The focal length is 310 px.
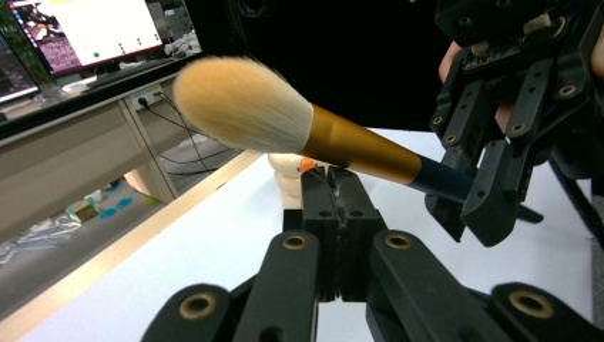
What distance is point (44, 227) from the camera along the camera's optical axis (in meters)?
1.870

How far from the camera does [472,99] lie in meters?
0.165

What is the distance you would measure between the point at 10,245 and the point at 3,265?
194 millimetres

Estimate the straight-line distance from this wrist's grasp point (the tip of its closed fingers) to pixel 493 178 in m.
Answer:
0.064

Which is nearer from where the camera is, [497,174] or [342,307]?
[497,174]

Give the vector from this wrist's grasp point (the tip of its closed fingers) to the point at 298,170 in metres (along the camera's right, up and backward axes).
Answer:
(-0.015, 0.009, -0.266)

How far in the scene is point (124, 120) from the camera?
1.349 m

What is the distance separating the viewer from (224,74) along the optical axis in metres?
0.080

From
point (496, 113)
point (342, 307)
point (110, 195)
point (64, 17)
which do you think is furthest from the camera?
point (110, 195)

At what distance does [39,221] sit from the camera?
4.219 feet

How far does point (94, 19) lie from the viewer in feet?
4.416

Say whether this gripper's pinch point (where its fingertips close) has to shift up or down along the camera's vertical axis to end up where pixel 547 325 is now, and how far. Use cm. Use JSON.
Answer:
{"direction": "down", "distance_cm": 1.9}

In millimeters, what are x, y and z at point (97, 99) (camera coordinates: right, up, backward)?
(-686, 242, -1028)

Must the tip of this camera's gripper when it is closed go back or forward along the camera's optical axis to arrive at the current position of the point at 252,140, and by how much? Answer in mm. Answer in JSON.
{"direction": "back", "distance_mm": 27}

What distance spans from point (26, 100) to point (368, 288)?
1.731 m

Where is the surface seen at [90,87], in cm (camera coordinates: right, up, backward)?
(-75.4, 29.8, -109.0)

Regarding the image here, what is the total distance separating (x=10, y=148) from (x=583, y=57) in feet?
5.230

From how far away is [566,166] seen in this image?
194 millimetres

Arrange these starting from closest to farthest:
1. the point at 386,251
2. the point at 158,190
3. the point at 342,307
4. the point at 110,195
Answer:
the point at 386,251
the point at 342,307
the point at 158,190
the point at 110,195

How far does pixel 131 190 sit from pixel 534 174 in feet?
7.249

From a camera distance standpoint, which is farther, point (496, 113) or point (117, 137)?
point (117, 137)

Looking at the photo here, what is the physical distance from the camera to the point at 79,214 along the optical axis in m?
1.839

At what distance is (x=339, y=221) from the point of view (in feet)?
0.268

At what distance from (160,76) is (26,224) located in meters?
0.839

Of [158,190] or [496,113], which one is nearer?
[496,113]

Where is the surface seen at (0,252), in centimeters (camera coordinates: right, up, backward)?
(-170.1, -46.0, -173.4)

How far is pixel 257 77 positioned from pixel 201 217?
442 mm
